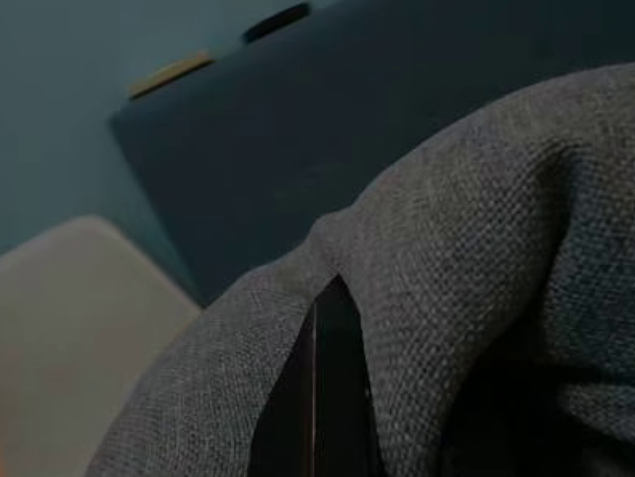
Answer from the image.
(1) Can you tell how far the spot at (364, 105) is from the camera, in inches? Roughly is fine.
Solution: Approximately 35 inches.
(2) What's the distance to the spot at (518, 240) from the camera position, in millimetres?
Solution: Approximately 73 millimetres.
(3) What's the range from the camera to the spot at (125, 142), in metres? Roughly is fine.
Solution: Approximately 0.88 metres.
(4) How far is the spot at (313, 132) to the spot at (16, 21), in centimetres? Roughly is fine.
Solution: Approximately 44 centimetres.
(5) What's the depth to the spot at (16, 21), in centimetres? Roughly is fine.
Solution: Approximately 89 centimetres.
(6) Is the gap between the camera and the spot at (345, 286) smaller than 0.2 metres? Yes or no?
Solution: Yes.
